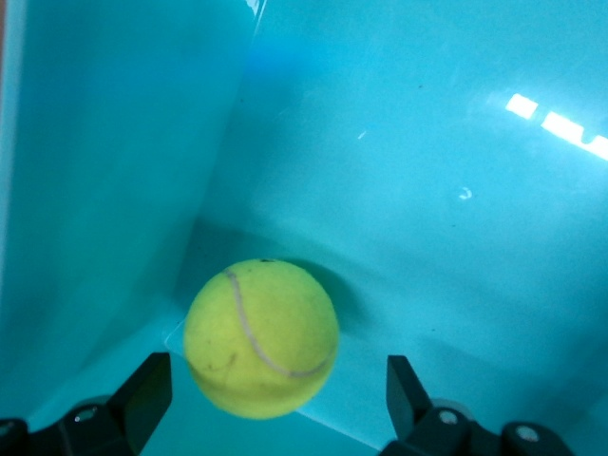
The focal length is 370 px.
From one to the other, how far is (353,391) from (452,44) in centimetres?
17.6

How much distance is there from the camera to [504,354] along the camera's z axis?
18.1 centimetres

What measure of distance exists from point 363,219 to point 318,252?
28 mm

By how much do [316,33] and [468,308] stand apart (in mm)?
142

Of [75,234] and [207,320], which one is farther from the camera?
[207,320]

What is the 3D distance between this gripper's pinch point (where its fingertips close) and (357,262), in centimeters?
5.8

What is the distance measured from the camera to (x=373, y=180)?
165mm

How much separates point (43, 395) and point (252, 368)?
79mm

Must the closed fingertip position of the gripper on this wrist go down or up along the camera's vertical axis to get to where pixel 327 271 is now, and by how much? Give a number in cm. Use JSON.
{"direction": "up", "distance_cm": 3.9}

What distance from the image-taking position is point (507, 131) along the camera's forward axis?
149mm

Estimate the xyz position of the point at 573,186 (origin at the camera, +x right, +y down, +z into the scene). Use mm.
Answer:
(111, -18, 151)

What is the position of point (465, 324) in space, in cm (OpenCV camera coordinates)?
(7.8, 4.7, 17.9)

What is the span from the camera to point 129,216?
13.5 cm

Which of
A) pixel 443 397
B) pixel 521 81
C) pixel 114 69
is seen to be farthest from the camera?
pixel 443 397

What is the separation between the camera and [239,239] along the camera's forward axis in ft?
0.609

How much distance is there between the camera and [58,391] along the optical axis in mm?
145

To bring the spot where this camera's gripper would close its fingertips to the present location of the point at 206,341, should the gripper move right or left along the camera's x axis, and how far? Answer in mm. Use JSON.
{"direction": "left", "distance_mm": 29}

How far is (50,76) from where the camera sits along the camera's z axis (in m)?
0.081

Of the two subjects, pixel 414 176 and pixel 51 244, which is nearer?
pixel 51 244

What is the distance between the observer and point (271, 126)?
0.542ft

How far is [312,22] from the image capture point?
14.8 centimetres

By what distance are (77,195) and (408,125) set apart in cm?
12.4

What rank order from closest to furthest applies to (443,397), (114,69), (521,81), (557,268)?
(114,69)
(521,81)
(557,268)
(443,397)

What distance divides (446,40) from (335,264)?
107 mm

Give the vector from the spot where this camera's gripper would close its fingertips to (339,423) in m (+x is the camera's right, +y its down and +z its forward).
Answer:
(0.030, 0.053, 0.048)

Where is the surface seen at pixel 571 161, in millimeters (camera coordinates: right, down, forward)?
(108, -28, 148)
